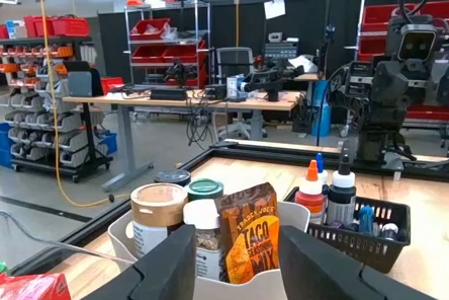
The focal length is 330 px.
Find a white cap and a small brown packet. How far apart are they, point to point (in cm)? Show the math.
White cap: pixel (200, 214), depth: about 30.3 cm
Small brown packet: pixel (248, 208), depth: about 31.0 cm
Offset across the image: about 4.5 cm
Depth offset = 31.0 - 30.3 = 0.7 cm
Distance = sqrt(offset across the image^2 + depth offset^2) = sqrt(4.5^2 + 0.7^2) = 4.6 cm
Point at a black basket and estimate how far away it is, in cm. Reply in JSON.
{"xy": [375, 251], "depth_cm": 36.9}
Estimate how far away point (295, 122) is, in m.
2.21
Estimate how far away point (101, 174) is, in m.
3.15
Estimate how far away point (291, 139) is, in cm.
374.2
